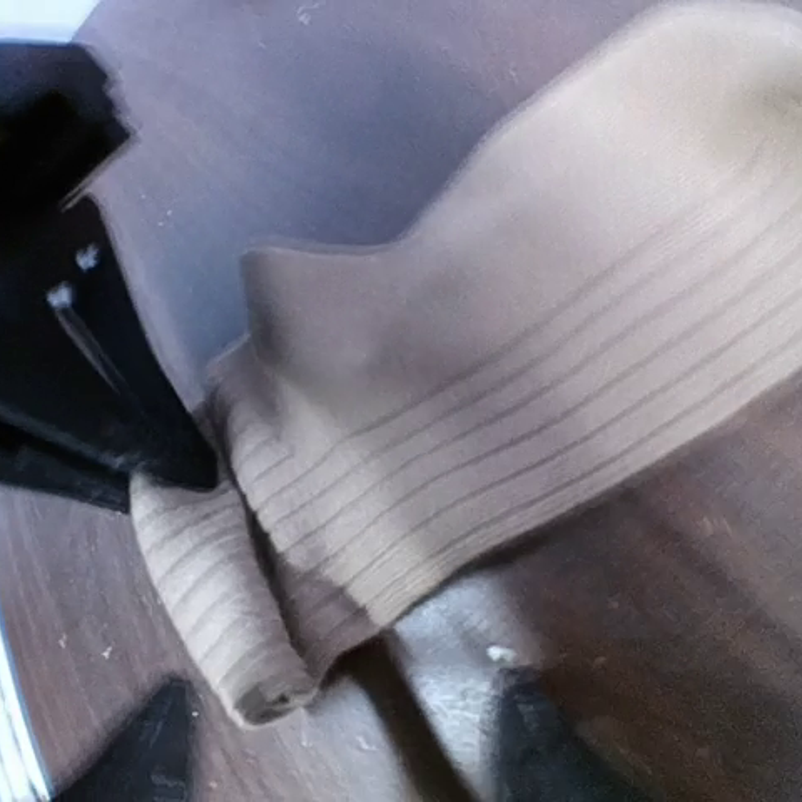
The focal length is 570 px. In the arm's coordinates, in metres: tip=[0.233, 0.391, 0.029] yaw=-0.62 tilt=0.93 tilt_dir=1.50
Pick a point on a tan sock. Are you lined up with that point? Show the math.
Tan sock: at (635, 259)
Going straight down, the gripper lands at: (398, 684)
Gap right in the picture ≈ 0.060 m
Gap up in the picture ≈ 0.078 m
Picture right, in the arm's axes = (cos(yaw), sin(yaw)) = (cos(-0.62), sin(-0.62)) = (0.814, -0.581)
Picture up, in the arm's axes = (-sin(yaw), cos(yaw)) = (0.581, 0.814)
Move = gap right × picture right + gap up × picture up = 0.060 × (0.814, -0.581) + 0.078 × (0.581, 0.814) = (0.094, 0.029) m
Goal = tip + move = (0.233, 0.391) + (0.094, 0.029) = (0.327, 0.420) m
Length of the move = √(0.094² + 0.029²) = 0.098 m
Lined up (within 0.02 m)? 0.098 ≥ 0.02, so no
